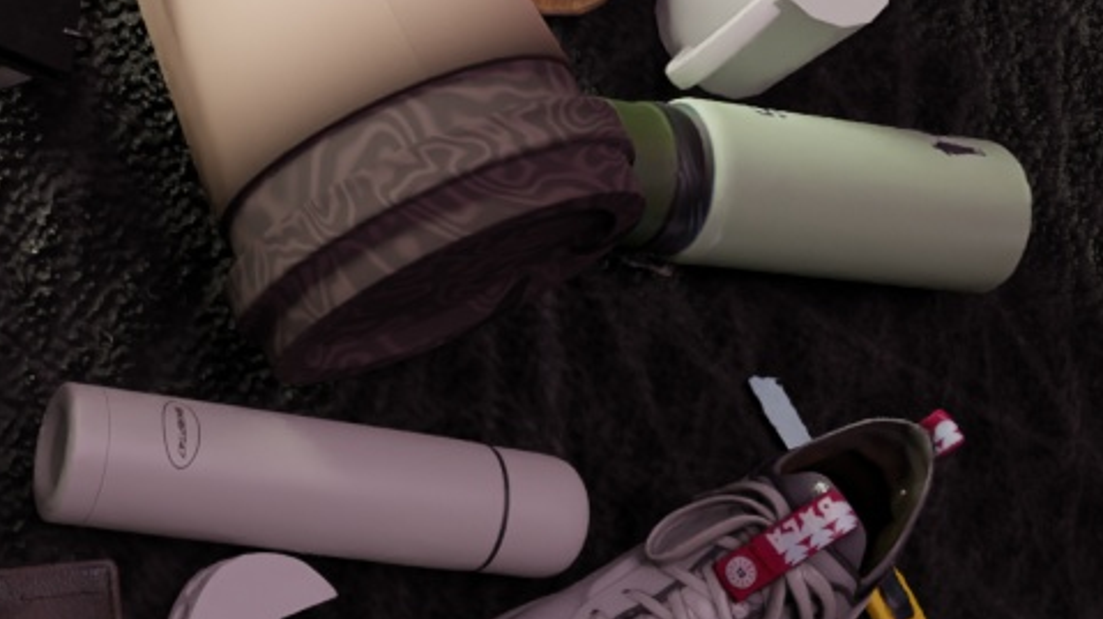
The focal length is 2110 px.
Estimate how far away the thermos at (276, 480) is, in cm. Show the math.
Edges: (35, 448), (589, 528)
Physical span across the view ≈ 22.2 cm
Span in the image = √((589 - 35)² + (528 - 448)²) = 560 px
Depth = focal length · physical span / span in the image = 2110 · 22.2 / 560 = 83.6 cm
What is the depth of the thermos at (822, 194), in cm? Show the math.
Edges: (636, 175), (1033, 216)
Physical span across the view ≈ 18.6 cm
Span in the image = √((1033 - 636)² + (216 - 175)²) = 399 px
Depth = focal length · physical span / span in the image = 2110 · 18.6 / 399 = 98.4 cm
